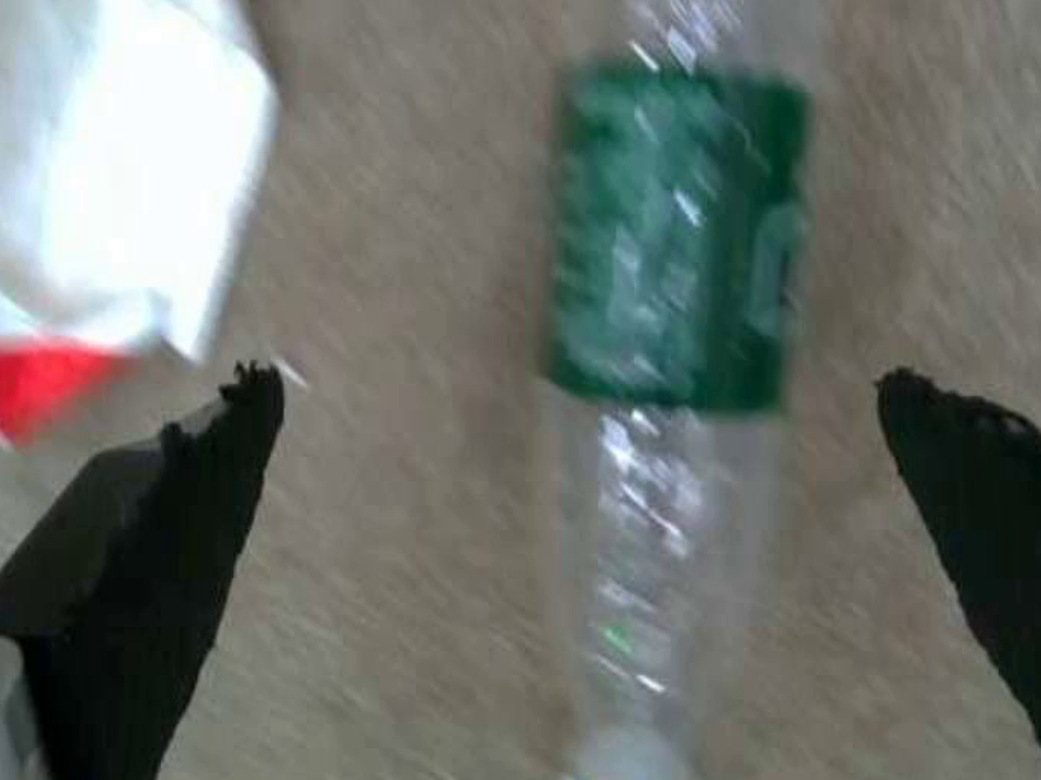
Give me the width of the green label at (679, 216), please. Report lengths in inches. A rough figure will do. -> Best guess: 2 in.
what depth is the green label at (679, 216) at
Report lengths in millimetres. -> 149 mm from the camera.
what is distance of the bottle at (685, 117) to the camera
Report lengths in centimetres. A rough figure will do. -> It's 15 cm away.
